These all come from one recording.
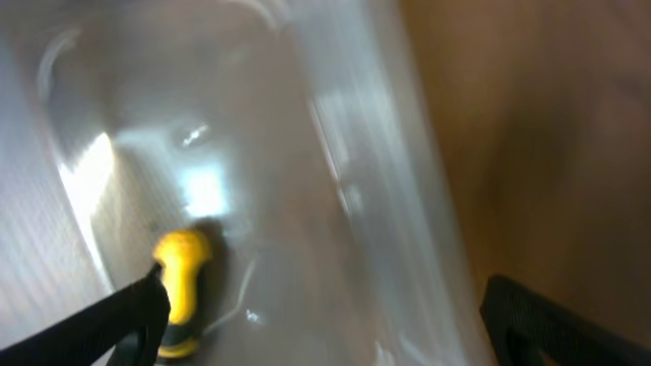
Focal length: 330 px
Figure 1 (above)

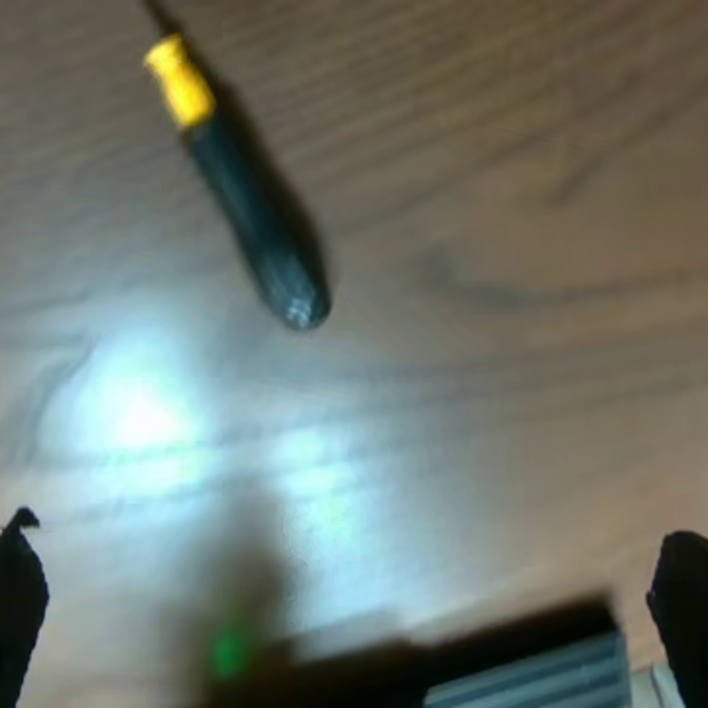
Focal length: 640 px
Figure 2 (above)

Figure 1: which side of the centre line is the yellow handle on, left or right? left
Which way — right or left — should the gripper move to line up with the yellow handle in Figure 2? left
